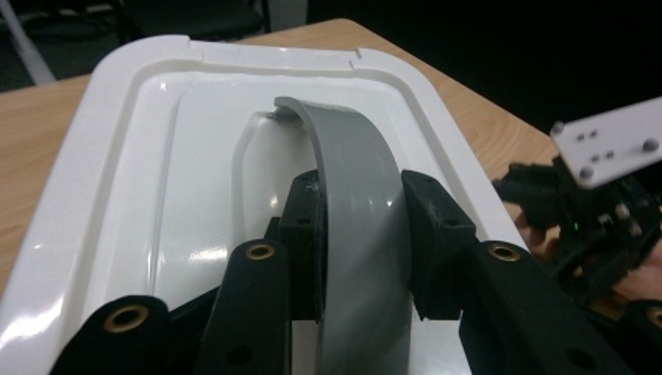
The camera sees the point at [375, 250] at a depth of 82 millimetres.
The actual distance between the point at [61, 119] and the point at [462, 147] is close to 404 millimetres.
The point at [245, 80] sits 181 millimetres from the camera.
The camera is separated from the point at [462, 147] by 175 millimetres.
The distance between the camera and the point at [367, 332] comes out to 79 millimetres.
